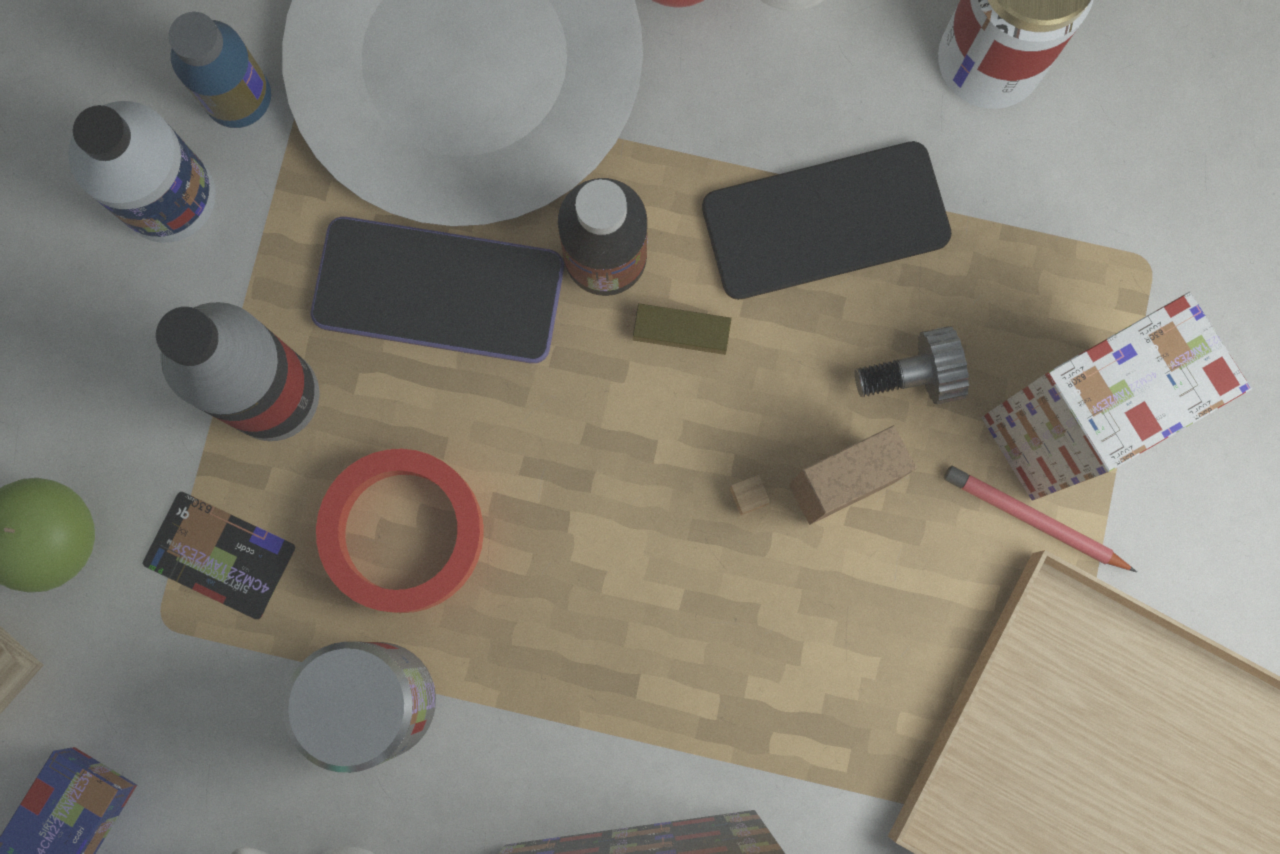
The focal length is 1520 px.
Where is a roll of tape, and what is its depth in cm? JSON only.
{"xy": [344, 503], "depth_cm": 97.1}
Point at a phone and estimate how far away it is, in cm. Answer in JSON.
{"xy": [437, 289], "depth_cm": 100.7}
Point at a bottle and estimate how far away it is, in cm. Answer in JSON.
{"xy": [603, 236], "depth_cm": 91.5}
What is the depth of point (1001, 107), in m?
1.026
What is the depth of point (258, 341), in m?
0.862
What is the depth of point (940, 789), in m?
0.966
